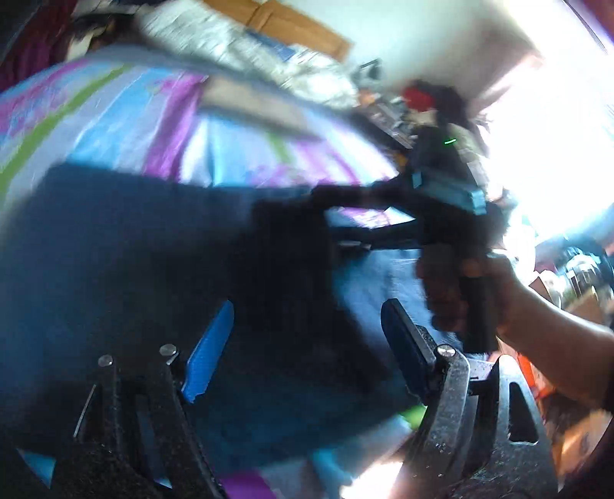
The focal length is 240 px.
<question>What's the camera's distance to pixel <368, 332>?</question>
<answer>23.4 cm.</answer>
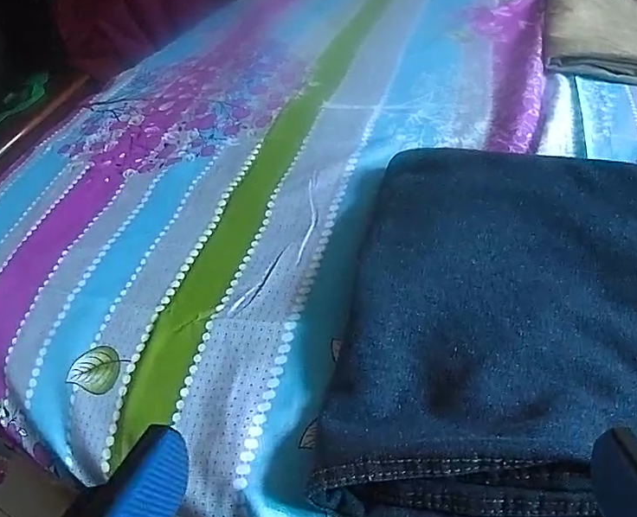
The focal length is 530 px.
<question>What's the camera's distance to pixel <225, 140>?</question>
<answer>53.3 cm.</answer>
